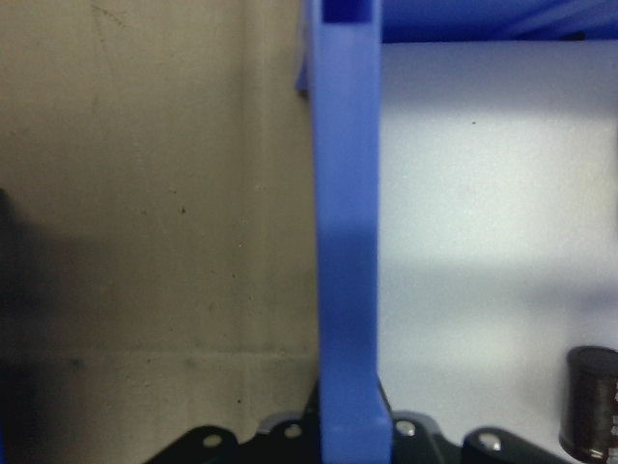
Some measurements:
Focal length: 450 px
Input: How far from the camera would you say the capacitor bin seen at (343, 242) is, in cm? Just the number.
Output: 9.1
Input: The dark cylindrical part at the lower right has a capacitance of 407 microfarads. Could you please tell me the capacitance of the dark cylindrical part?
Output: 407 microfarads
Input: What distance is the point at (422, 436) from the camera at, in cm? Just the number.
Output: 12.1
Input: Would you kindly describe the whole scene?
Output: A close view from above shows the blue plastic wall of a bin running down the middle, with a plain brownish surface to its left. To its right is a pale, smooth surface with a dark cylindrical object near the bottom corner. Black gripper parts with metal screws are visible along the bottom edge.
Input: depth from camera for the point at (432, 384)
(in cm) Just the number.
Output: 24.2
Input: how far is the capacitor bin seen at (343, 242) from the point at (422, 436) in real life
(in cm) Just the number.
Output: 6.5
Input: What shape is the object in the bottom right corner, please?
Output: Cylindrical
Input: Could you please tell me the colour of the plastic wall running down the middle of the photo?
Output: Blue
